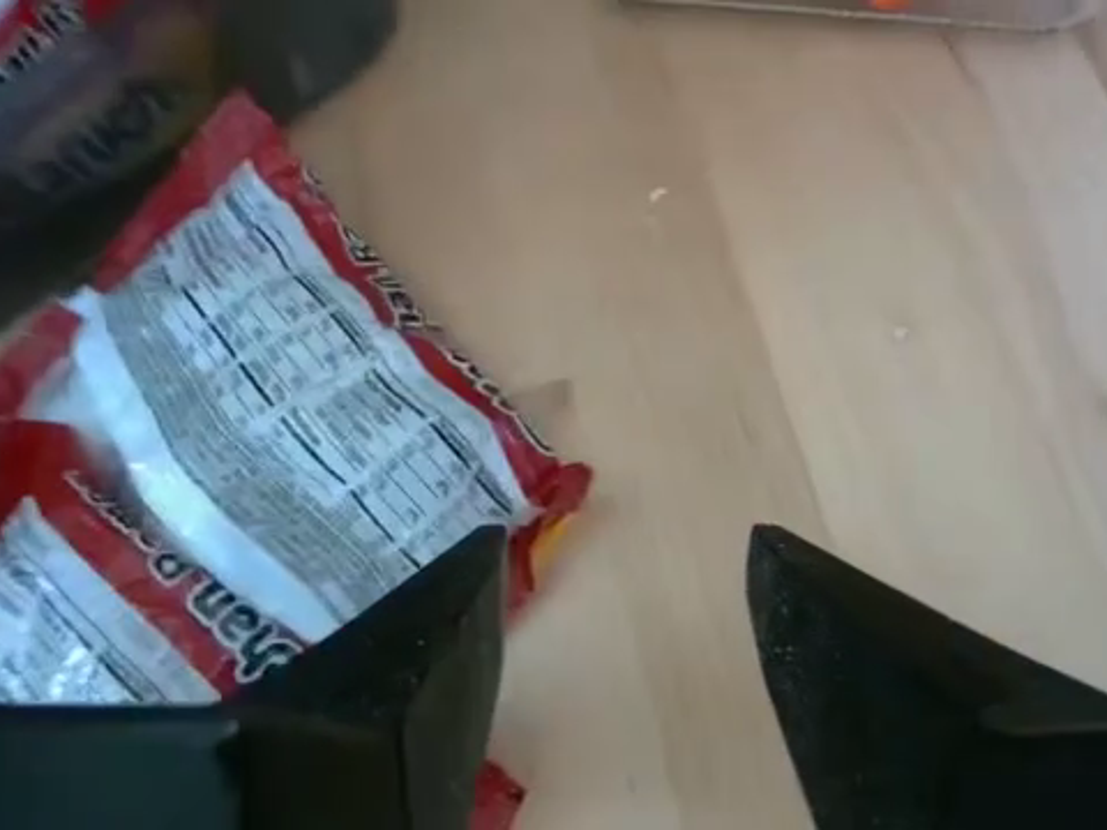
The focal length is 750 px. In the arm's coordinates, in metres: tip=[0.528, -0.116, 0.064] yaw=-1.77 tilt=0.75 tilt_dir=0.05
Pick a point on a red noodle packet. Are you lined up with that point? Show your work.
Red noodle packet: pixel (284, 462)
Where the gripper would land if it went straight down: (666, 607)
Error right in the image: about -0.074 m
Error up in the image: about 0.027 m
Image right, in the arm's axes = (cos(yaw), sin(yaw)) = (cos(-1.77), sin(-1.77)) = (-0.198, -0.980)
Image up, in the arm's axes = (-sin(yaw), cos(yaw)) = (0.980, -0.198)
Move = error right * image right + error up * image up = -0.074 * (-0.198, -0.980) + 0.027 * (0.980, -0.198) = (0.041, 0.067) m
New position = tip + move = (0.528, -0.116) + (0.041, 0.067) = (0.569, -0.049) m
Distance to move = sqrt(0.041^2 + 0.067^2) = 0.079 m
Lined up (within 0.02 m)? 0.079 >= 0.02, so no
